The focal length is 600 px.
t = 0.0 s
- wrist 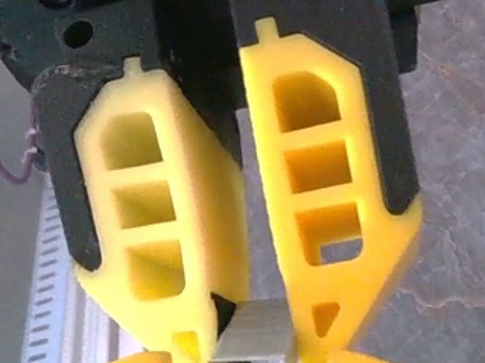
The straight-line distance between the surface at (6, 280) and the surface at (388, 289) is 45.5cm.
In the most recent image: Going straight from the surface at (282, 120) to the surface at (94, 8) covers 4.6cm.
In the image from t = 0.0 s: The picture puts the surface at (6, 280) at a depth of 49.9cm.
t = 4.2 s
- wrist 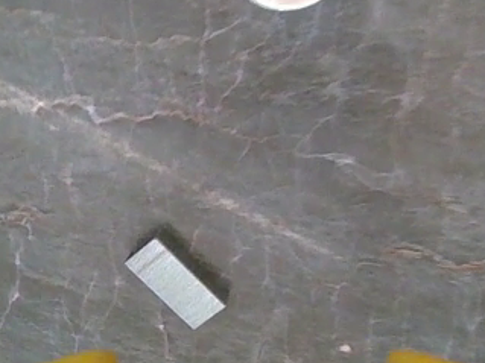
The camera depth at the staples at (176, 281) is 15.9cm.
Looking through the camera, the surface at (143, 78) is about 14.4cm away.
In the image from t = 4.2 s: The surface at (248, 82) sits 14.2cm from the camera.
